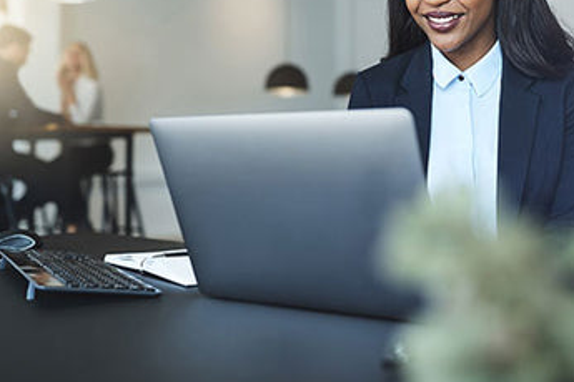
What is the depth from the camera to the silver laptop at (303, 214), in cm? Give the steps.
Edges: (164, 180), (423, 180)
Real size across the line of sight ≈ 27.4 cm
Size in the image = 423 − 164 = 259 px
Focal length ≈ 770 px
Distance = focal length × real size / size in the image = 770 × 27.4 / 259 = 81.5 cm
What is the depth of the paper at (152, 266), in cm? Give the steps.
Edges: (105, 262), (189, 256)
Real size across the line of sight ≈ 12.8 cm
Size in the image = √((189 − 105)² + (262 − 256)²) = 84 px
Distance = focal length × real size / size in the image = 770 × 12.8 / 84 = 117.3 cm
